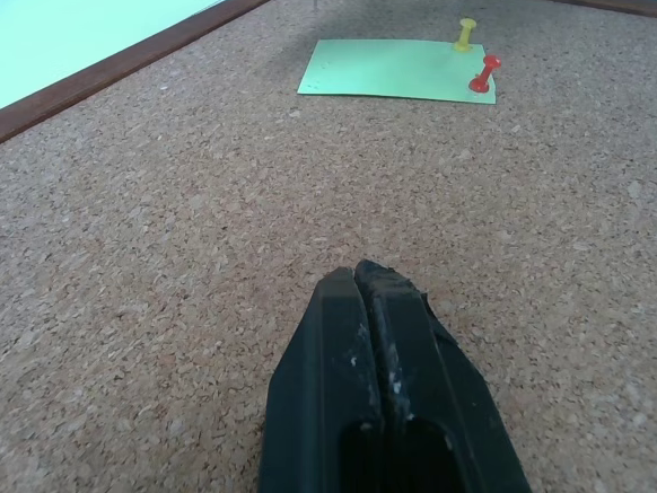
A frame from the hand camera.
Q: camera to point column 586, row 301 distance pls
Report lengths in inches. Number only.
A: 4.2
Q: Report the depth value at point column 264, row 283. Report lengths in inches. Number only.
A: 4.4
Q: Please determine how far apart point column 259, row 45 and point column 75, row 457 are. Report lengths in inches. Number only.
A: 7.0
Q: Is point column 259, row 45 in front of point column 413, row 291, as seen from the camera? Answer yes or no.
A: no
